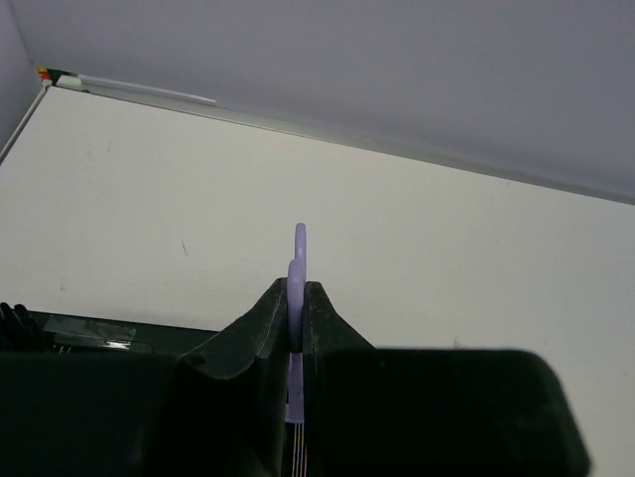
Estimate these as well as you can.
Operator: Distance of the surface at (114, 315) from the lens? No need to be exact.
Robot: It's about 33 cm away.
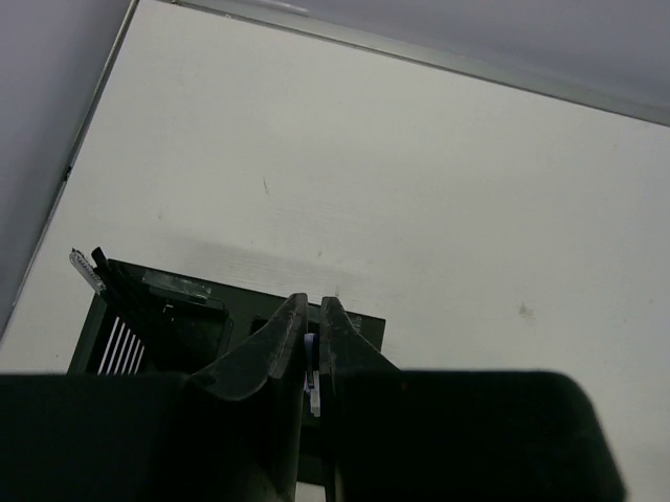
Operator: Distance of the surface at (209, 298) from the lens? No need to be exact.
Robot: It's about 26 cm away.
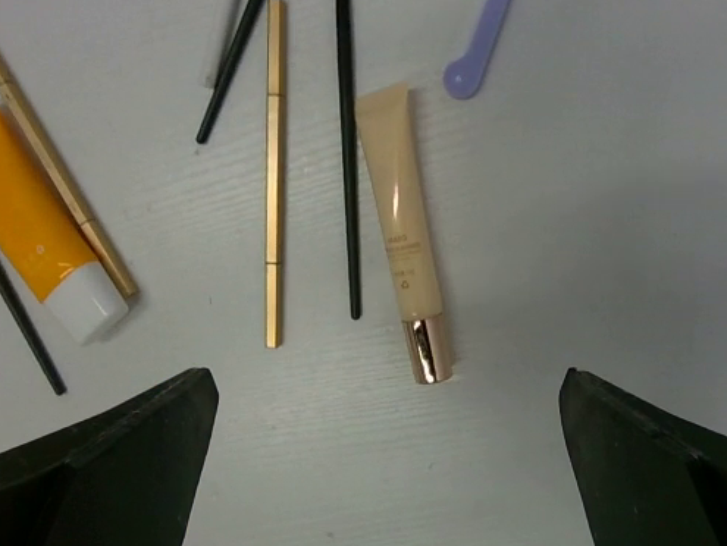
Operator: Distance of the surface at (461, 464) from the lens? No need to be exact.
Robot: It's about 26 cm away.
